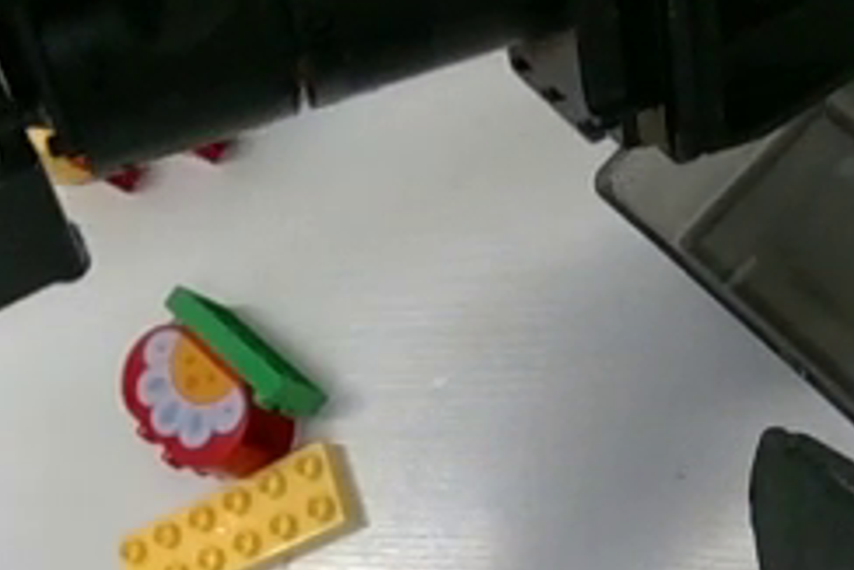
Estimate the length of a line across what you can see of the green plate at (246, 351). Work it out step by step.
Actual size ≈ 7.0 cm
Opposite edges: (172, 291), (313, 417)
Size in pixels = √((313 - 172)² + (417 - 291)²) = 189 px
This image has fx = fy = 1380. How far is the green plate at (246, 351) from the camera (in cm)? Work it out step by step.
Depth = focal length × actual size / size in pixels = 1380 × 7.0 / 189 = 51.1 cm
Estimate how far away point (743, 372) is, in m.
0.434
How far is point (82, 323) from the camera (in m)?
0.566
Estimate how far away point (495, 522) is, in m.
0.459
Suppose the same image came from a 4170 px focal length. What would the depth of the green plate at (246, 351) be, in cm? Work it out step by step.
Depth = focal length × actual size / size in pixels = 4170 × 7.0 / 189 = 154.4 cm
